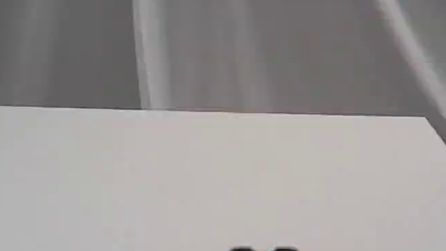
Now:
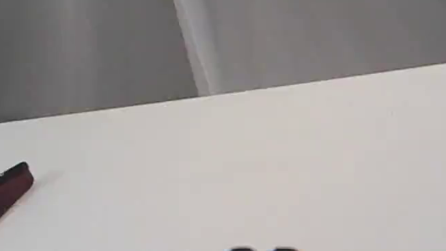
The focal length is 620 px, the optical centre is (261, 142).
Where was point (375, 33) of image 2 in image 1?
[327, 112]
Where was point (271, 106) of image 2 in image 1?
[220, 126]
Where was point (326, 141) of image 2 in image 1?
[271, 161]
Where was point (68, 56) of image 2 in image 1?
[16, 85]
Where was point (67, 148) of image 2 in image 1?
out of view
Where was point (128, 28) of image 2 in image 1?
[84, 67]
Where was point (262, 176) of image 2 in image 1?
[201, 181]
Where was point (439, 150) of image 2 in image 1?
[382, 183]
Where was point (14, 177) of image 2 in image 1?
out of view
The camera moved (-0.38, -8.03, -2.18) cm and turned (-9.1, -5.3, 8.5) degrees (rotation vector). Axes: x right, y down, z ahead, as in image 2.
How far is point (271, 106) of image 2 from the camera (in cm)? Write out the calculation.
Same point in image 1: (220, 126)
Lens distortion: small
Without the rotation = (220, 126) rotated by (9.1, 5.3, -8.5) degrees = (268, 29)
Disparity in y = 29 - 106 = -77 px
Pixels from centre = 29 - 142 = -113 px
Depth = (focal length × move down - pixels from centre × move ahead) / disparity = (620 × (-8.03) - (-113) × (-2.18)) / (-77) = (-4978.6 - 246.34) / (-77) = -5224.94 / (-77) = 67.9 cm
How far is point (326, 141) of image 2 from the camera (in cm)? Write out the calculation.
Same point in image 1: (271, 161)
Lens distortion: small
Without the rotation = (271, 161) rotated by (9.1, 5.3, -8.5) degrees = (324, 56)
Disparity in y = 56 - 141 = -85 px
Pixels from centre = 56 - 142 = -86 px
Depth = (focal length × move down - pixels from centre × move ahead) / disparity = (620 × (-8.03) - (-86) × (-2.18)) / (-85) = (-4978.6 - 187.48) / (-85) = -5166.08 / (-85) = 60.8 cm
